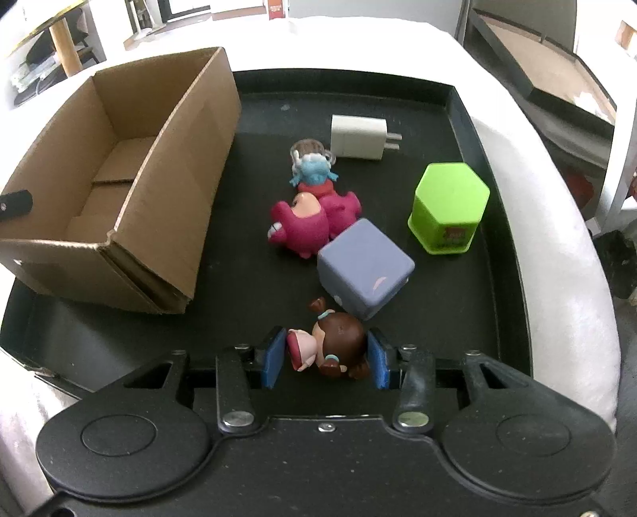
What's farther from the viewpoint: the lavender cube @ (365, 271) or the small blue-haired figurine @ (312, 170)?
The small blue-haired figurine.
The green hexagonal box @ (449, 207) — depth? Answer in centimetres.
Roughly 16.7 cm.
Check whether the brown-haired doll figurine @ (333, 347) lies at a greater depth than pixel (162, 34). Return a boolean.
False
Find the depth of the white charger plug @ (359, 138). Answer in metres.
Roughly 0.225 m.
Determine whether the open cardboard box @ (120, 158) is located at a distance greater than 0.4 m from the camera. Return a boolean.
False
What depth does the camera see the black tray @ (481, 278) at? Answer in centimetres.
Roughly 19.4 cm.
